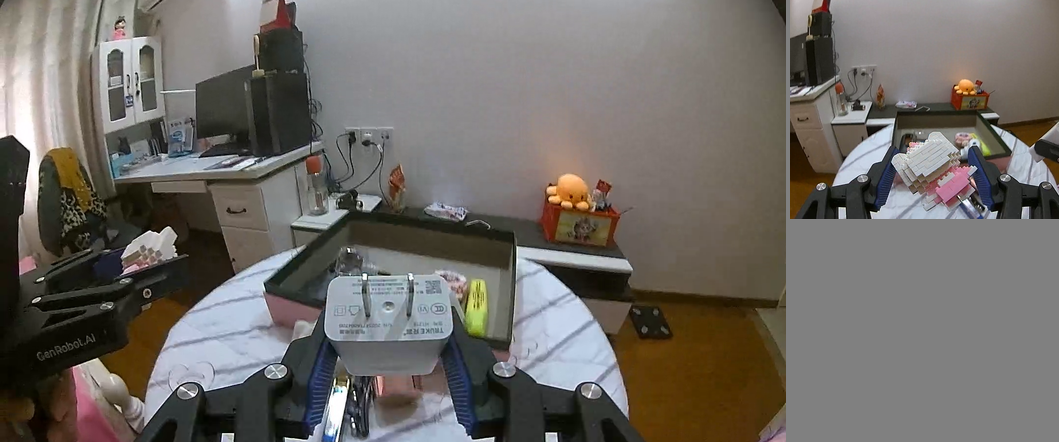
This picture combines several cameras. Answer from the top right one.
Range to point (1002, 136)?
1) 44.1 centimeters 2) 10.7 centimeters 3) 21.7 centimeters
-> 1
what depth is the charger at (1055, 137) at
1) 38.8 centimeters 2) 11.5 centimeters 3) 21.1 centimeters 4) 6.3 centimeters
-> 2
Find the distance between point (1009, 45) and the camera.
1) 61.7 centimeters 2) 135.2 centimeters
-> 2
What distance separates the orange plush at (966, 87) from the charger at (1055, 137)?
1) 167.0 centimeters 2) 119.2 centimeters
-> 2
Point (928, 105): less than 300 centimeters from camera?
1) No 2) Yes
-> 2
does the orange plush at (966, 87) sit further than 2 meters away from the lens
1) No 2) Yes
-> 1
